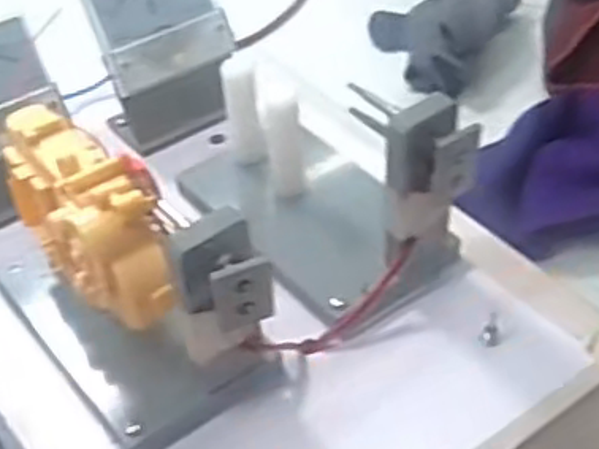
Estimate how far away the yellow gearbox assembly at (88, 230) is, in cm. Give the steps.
Edges: (25, 106), (163, 321)
True size ≈ 9.3 cm
Size in pixels = √((163 − 25)² + (321 − 106)²) = 255 px
Focal length ≈ 900 px
Depth = focal length × true size ÷ size in pixels = 900 × 9.3 ÷ 255 = 32.8 cm
